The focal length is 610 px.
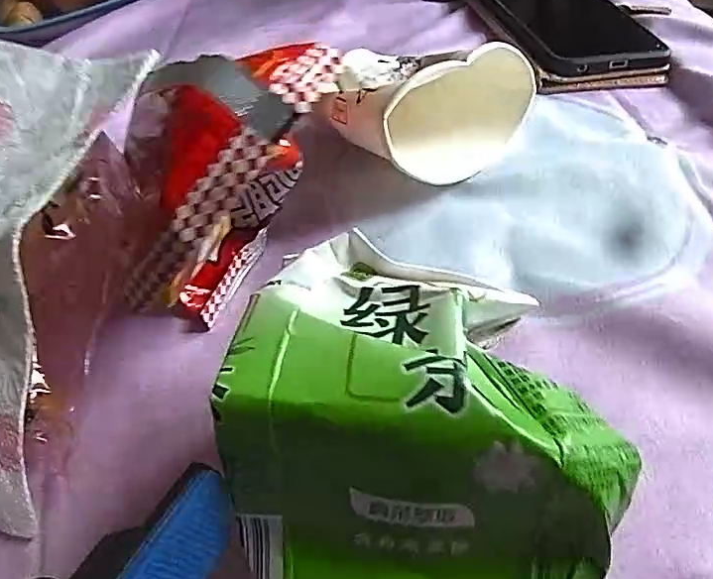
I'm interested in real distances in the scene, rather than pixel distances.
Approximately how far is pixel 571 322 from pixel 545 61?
17.0 centimetres

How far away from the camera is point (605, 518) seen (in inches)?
3.45

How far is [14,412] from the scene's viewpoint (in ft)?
0.51

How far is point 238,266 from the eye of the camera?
216 mm

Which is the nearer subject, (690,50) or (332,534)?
(332,534)

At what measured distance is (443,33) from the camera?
35.4cm

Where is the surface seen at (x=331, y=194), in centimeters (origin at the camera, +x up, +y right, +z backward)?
(3.8, -1.1, -24.6)

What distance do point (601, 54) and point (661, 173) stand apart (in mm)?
95

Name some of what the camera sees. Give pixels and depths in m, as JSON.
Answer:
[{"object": "crushed green drink carton", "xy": [415, 465], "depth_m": 0.094}]

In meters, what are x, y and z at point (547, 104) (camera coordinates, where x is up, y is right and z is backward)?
(0.093, 0.092, -0.282)

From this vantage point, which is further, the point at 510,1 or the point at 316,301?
the point at 510,1

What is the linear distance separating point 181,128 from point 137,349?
0.07 metres

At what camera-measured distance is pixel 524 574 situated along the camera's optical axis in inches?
3.82

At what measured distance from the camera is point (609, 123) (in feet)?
0.87

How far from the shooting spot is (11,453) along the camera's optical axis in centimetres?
15.6

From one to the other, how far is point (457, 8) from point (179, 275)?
288 millimetres

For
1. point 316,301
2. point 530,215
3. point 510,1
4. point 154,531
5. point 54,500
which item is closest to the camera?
point 154,531

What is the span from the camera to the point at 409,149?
22.6cm
